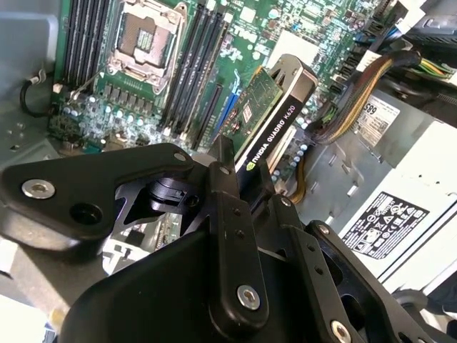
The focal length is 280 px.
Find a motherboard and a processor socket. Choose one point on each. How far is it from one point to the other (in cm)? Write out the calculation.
Motherboard: pixel (151, 71), depth ≈ 32.5 cm
Processor socket: pixel (151, 26), depth ≈ 30.4 cm
Gap across the image ≈ 4.2 cm
Depth gap = 32.5 − 30.4 = 2.1 cm
Straight-line distance = √(gap across the image² + depth gap²) = √(4.2² + 2.1²) = 4.7 cm
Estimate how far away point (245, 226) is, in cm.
8.7
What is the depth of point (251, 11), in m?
0.297
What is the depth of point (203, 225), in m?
0.096
